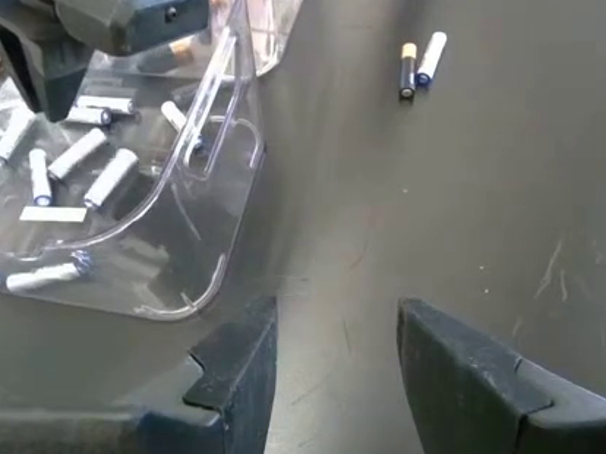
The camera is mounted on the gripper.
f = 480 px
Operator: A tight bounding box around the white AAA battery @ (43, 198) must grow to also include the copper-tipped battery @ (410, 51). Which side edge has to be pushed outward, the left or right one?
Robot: right
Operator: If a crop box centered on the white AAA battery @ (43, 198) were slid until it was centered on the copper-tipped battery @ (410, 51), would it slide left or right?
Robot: right
